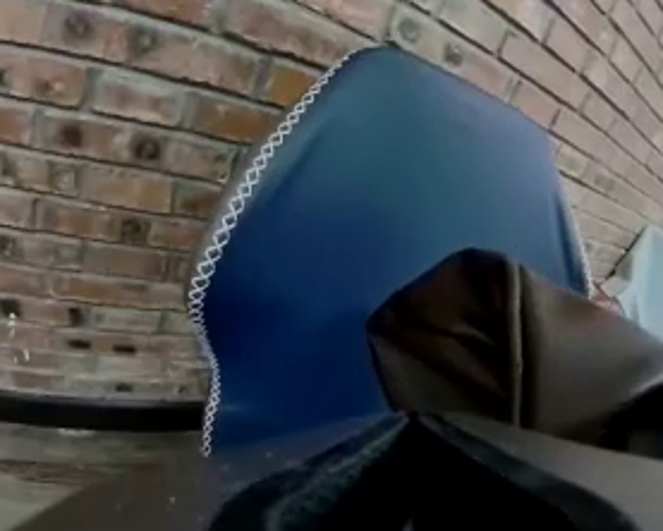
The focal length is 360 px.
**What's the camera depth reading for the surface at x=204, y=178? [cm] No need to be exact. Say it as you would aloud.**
Forty-five centimetres.

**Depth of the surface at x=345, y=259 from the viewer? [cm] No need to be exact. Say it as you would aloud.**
Thirty centimetres.

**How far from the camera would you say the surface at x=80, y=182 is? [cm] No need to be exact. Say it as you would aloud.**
Forty-one centimetres.

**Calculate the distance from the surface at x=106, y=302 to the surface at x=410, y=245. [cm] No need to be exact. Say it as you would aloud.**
Forty-seven centimetres.

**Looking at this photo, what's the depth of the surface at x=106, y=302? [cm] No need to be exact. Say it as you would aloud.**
Fifty-three centimetres.

